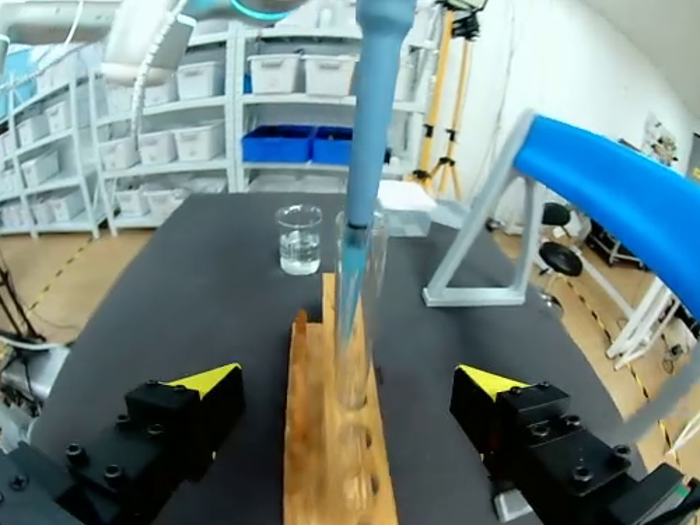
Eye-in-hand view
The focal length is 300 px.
Operator: More than 0.2 m between the camera and the test tube at (360, 318)?
Robot: no
Operator: Let me know the depth of the point at (409, 242). In metres, please.
Robot: roughly 0.523 m
Operator: Looking at this photo, what's the depth of the rack at (338, 472), in metres?
Robot: roughly 0.132 m
Operator: Depth of the point at (543, 56) from the viewer, in metres?
Robot: roughly 1.735 m
Operator: Estimate the real-world distance between the rack at (338, 472) and the test tube at (360, 318). In metres, please.
Robot: roughly 0.091 m
